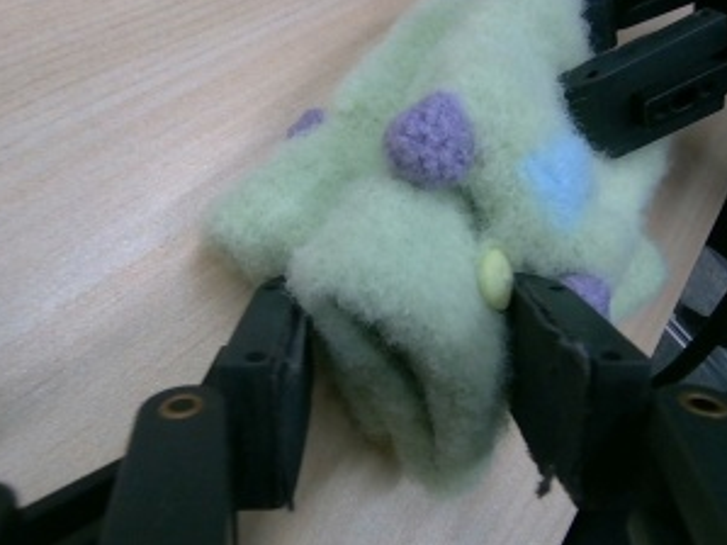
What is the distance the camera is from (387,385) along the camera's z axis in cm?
8.8

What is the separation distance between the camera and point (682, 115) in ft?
0.348

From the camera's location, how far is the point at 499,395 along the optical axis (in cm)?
8.7

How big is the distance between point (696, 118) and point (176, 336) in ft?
0.377

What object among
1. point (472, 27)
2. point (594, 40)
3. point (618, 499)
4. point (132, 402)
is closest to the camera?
point (618, 499)

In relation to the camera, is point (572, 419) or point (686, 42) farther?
point (686, 42)

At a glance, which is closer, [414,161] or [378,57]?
[414,161]

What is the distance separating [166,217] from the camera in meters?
0.108

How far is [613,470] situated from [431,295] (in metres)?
0.034

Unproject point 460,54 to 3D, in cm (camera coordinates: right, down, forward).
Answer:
(2.0, -4.6, 11.0)

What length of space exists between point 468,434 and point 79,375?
0.220 ft

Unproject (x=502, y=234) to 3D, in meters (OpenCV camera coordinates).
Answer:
(0.025, -0.007, 0.095)

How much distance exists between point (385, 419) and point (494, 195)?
4.8 centimetres

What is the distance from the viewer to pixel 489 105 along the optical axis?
10.3 centimetres

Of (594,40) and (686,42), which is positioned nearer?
(686,42)

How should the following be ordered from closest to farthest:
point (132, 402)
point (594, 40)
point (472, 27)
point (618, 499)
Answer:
1. point (618, 499)
2. point (132, 402)
3. point (472, 27)
4. point (594, 40)

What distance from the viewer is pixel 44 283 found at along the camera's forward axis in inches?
3.69

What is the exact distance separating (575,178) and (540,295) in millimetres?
28

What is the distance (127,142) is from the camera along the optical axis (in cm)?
11.0

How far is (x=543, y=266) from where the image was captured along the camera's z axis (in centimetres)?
9.4

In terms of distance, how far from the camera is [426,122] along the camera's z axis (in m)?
0.098

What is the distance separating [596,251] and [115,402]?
0.091 m

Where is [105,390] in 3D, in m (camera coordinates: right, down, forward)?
(-0.045, 0.021, 0.092)
